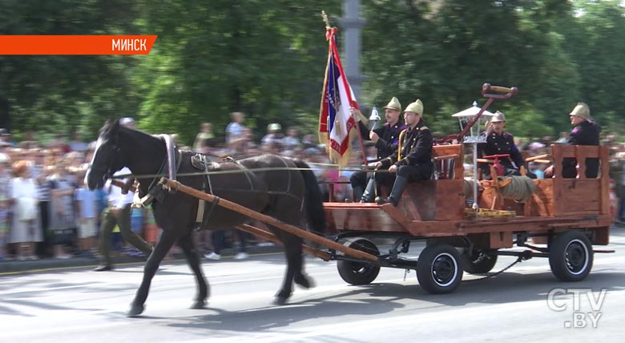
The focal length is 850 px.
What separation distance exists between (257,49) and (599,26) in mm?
27218

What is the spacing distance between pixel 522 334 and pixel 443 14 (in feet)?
54.1

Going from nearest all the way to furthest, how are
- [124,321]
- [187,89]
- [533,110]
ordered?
1. [124,321]
2. [187,89]
3. [533,110]

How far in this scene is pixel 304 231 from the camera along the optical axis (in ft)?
30.8

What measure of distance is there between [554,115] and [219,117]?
69.2 feet

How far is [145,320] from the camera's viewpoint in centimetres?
847

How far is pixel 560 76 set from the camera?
2667 cm

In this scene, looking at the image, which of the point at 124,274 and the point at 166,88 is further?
the point at 166,88

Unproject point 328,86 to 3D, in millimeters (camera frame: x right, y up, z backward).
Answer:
(206, 1069, -10641)

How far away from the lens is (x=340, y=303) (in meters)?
9.45

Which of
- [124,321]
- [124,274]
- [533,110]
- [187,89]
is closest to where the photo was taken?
[124,321]

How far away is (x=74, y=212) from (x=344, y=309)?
6137mm

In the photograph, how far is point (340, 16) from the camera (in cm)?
2158

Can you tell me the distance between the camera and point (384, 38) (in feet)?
78.1

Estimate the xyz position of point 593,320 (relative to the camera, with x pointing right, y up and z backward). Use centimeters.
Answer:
(276, -146, -834)

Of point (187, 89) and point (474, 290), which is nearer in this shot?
point (474, 290)

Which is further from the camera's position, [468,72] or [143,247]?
[468,72]

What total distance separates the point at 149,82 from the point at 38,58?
3.44m

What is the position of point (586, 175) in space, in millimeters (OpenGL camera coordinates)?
(3568, -57, -11047)

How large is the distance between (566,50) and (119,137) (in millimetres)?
35404

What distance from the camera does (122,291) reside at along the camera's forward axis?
34.8ft

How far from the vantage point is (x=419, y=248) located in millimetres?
15688

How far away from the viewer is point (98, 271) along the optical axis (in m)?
12.7
